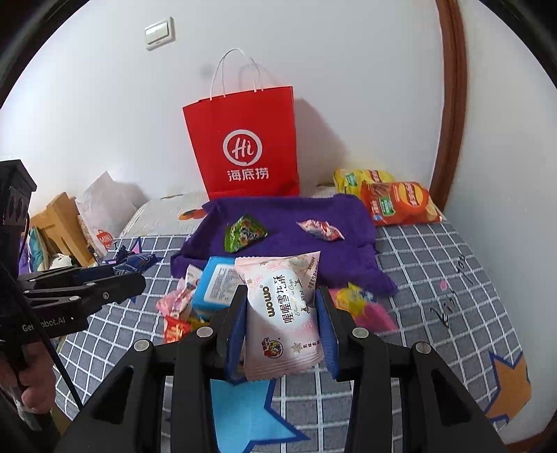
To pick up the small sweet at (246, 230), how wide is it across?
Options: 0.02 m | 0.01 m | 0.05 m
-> 0.05 m
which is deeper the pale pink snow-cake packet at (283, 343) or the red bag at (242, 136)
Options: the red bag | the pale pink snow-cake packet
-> the red bag
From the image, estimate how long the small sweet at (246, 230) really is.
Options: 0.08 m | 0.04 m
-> 0.08 m
